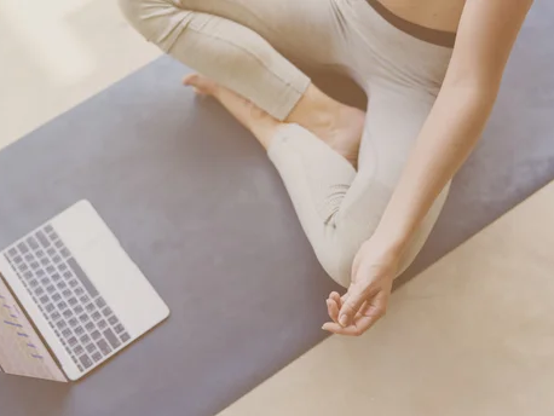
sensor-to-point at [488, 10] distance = 1.47 m
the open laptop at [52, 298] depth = 1.89 m
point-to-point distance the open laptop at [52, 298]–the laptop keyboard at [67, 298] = 0.03 m
